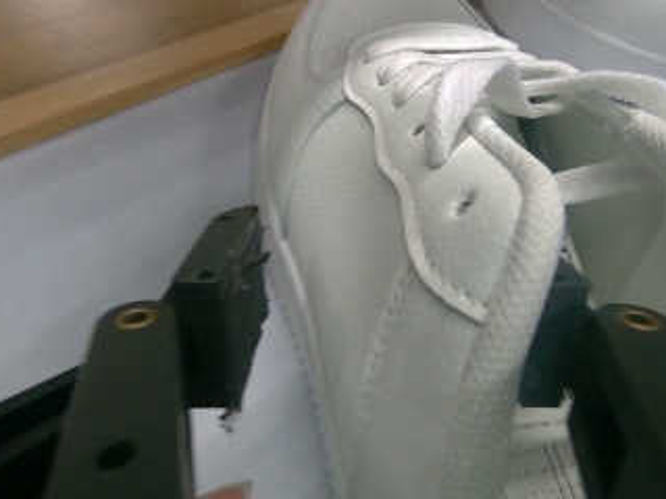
How far back from the lens is point [213, 100]?
A) 213 millimeters
B) 386 millimeters
C) 117 millimeters
D) 699 millimeters
Answer: A
Which is nearest the camera out of point [248, 227] and point [500, 354]?
A) point [500, 354]
B) point [248, 227]
Answer: A
Which is nearer to the camera, would you say: point [157, 175] or point [446, 385]?
A) point [157, 175]
B) point [446, 385]
Answer: B
